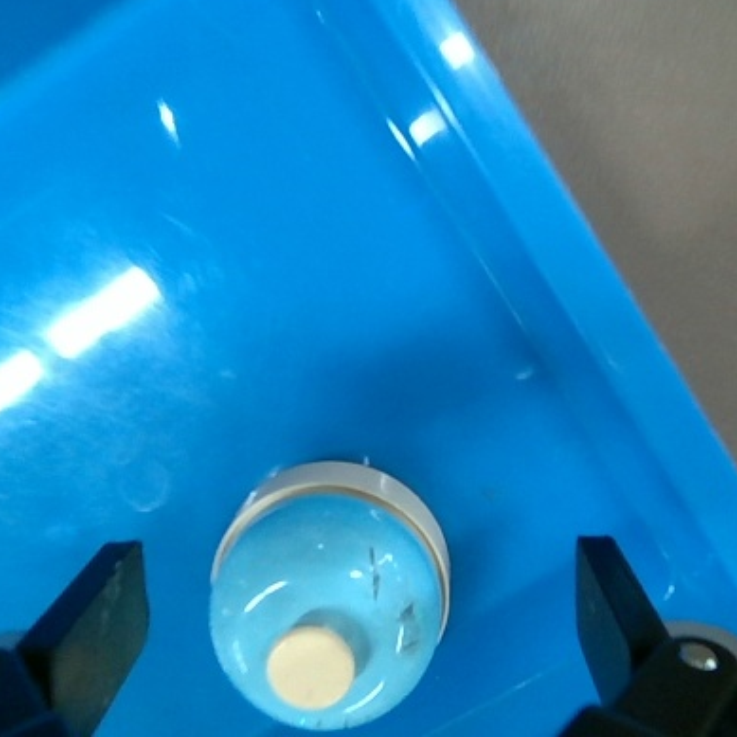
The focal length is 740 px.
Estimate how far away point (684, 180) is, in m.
0.192
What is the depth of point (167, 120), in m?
0.193
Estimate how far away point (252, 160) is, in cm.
19.3
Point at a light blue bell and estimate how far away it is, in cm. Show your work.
Pixel: (328, 609)
Endpoints: (211, 595), (448, 595)
Size in pixels = 448 - 211 = 237 px
Real size ≈ 5.9 cm
Distance from the camera = focal length × real size / size in pixels = 740 × 5.9 / 237 = 18.4 cm
